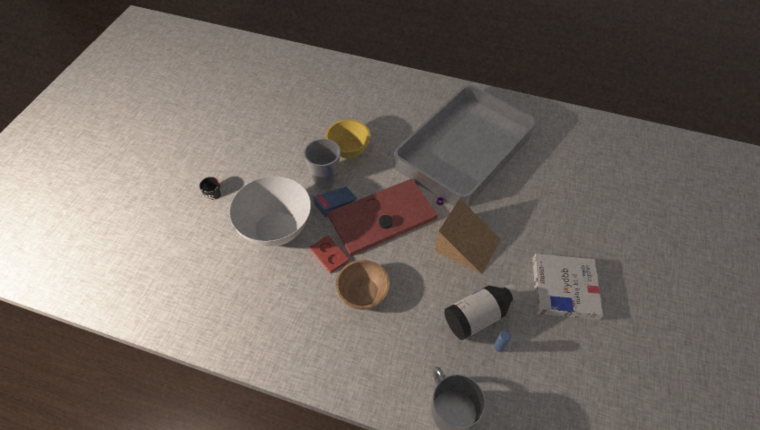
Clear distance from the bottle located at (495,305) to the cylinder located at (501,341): 0.026 metres
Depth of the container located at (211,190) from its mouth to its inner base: 0.031 metres
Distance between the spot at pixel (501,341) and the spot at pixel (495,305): 0.064 metres
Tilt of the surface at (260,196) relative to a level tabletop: 62 deg
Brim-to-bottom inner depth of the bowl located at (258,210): 0.074 metres
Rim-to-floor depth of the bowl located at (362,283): 0.031 metres
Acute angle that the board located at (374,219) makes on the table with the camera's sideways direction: 27 deg
